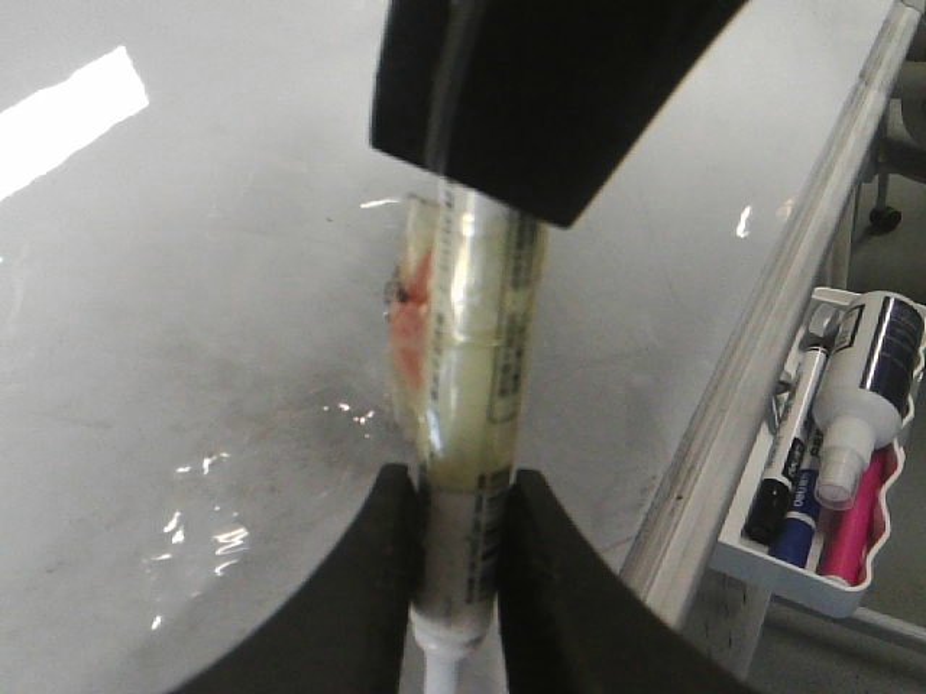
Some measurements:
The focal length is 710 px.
For the small white tray at x=786, y=570 to come early in a sideways sweep across the picture, which side should the sweep start on, left or right?
right
With pixel rows counted downward from the top edge, which has the larger row number, the pink marker at x=858, y=509 or the white bottle at x=883, y=363?
the pink marker
Which way should the gripper move sideways to bump into the white bottle at x=883, y=363, left or right, from the camera's view?
right
Sliding the white bottle at x=883, y=363 straight sideways out of the frame, which way is the shorter trip, right or left?
right
